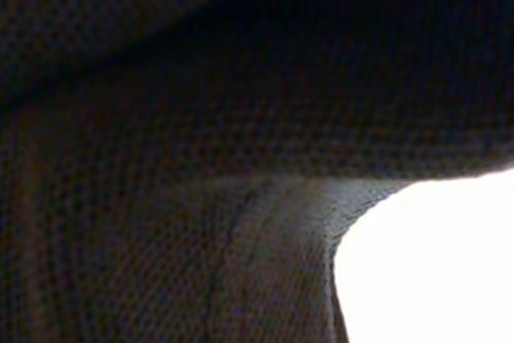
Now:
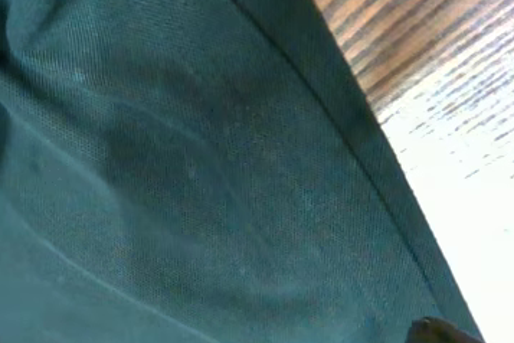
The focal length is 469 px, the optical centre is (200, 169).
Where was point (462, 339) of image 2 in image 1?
on the gripper
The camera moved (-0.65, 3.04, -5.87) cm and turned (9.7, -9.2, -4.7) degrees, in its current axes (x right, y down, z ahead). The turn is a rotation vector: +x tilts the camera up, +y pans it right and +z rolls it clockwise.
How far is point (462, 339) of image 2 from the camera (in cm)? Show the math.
Match in image 1: it moves with the camera, so can't triangulate
Estimated depth ≈ 7.8 cm
